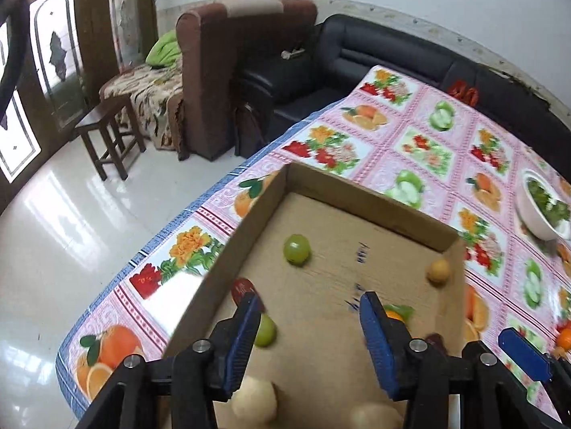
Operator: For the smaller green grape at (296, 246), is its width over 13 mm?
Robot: yes
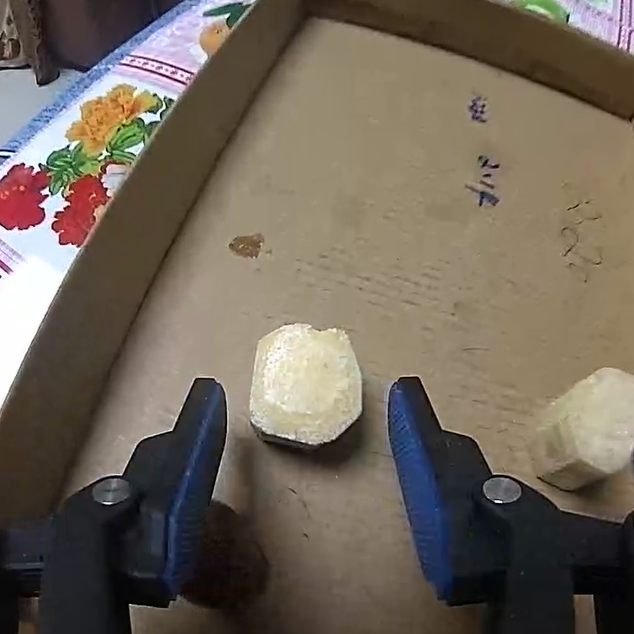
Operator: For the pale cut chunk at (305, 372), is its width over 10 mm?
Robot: yes
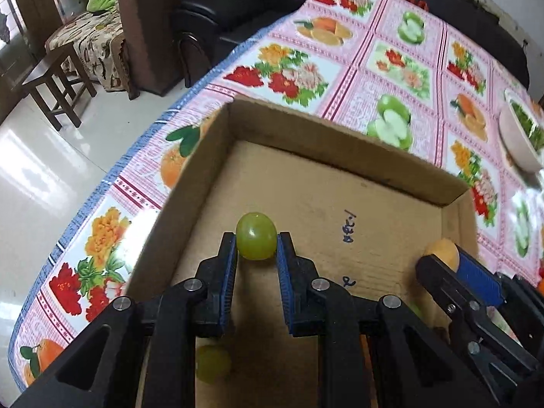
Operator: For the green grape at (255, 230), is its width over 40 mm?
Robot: no
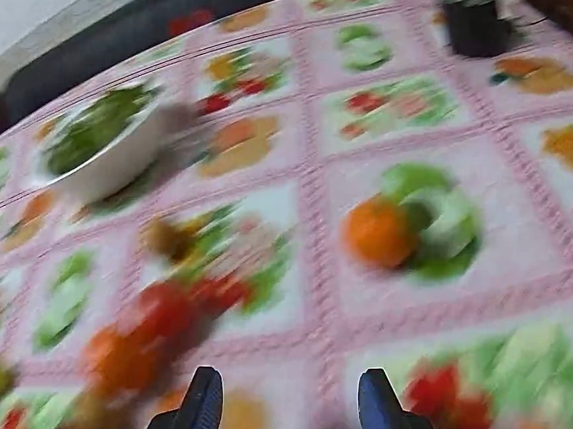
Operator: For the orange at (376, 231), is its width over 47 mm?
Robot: no
